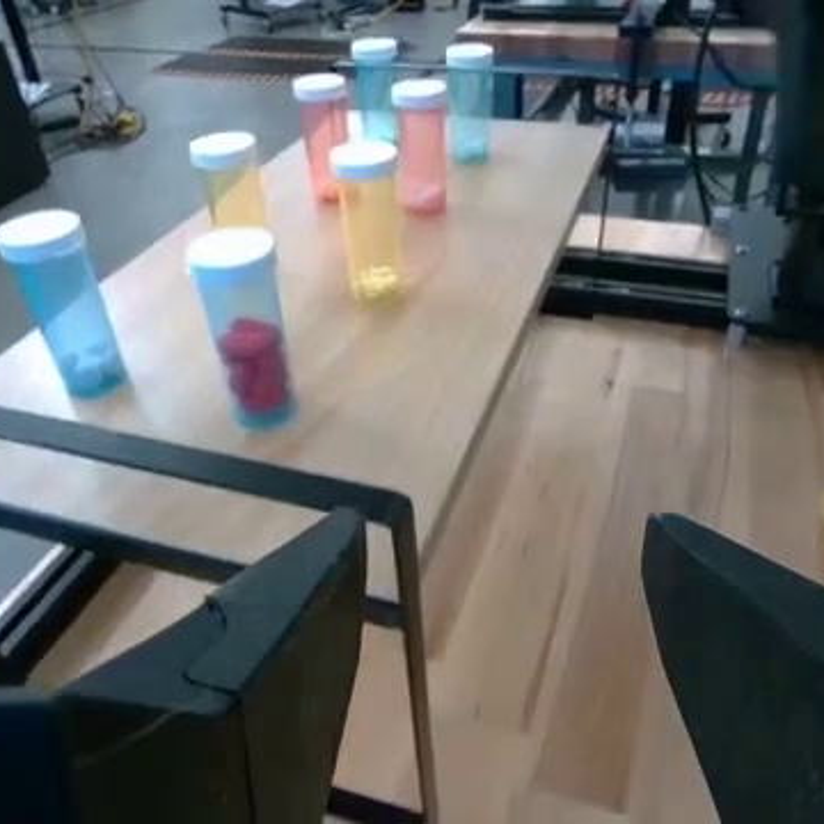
1. Suppose the yellow bottle @ (362, 161) stays put and the blue-filled bottle @ (42, 239) gets nudged toward it. Seen from the camera, does the blue-filled bottle @ (42, 239) slide right or left?
right
2. From the camera's view, does putting your hand on the right side of the blue-filled bottle @ (42, 239) and pushing move the blue-filled bottle @ (42, 239) toward the yellow bottle @ (362, 161)?
no
